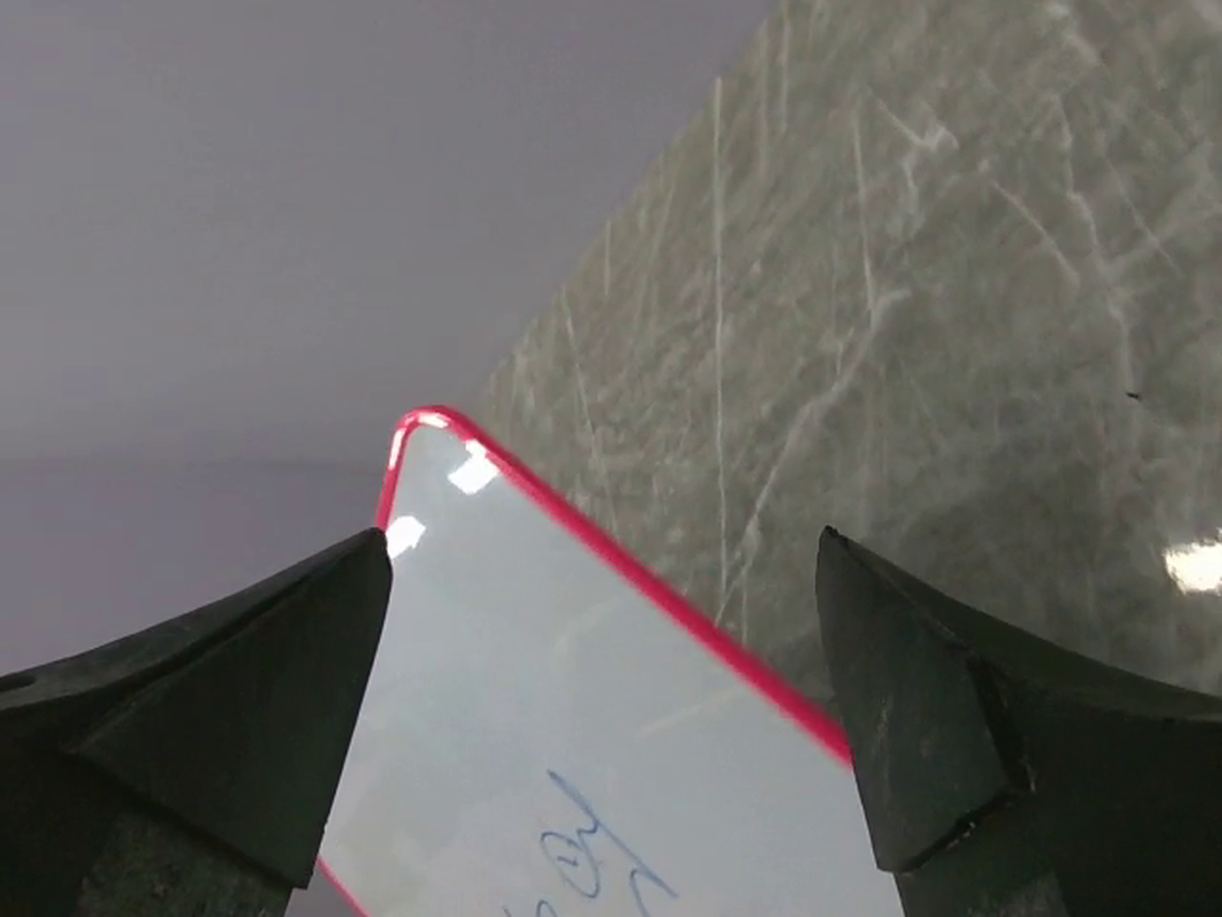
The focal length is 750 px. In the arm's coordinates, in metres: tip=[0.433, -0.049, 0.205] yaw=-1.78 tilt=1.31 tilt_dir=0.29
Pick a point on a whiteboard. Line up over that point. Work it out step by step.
Whiteboard: pixel (569, 753)
Where the gripper would land: (1126, 552)
Error right in the picture ≈ -0.128 m
Error up in the picture ≈ -0.073 m
Picture right, in the arm's axes = (cos(yaw), sin(yaw)) = (cos(-1.78), sin(-1.78)) = (-0.208, -0.978)
Picture up, in the arm's axes = (-sin(yaw), cos(yaw)) = (0.978, -0.208)
Move = error right × picture right + error up × picture up = -0.128 × (-0.208, -0.978) + (-0.073) × (0.978, -0.208) = (-0.045, 0.140) m
New position = tip + move = (0.433, -0.049) + (-0.045, 0.140) = (0.388, 0.091) m
Length of the move = √((-0.045)² + 0.140²) = 0.147 m
Lined up before moving (within 0.02 m)? 0.147 ≥ 0.02, so no
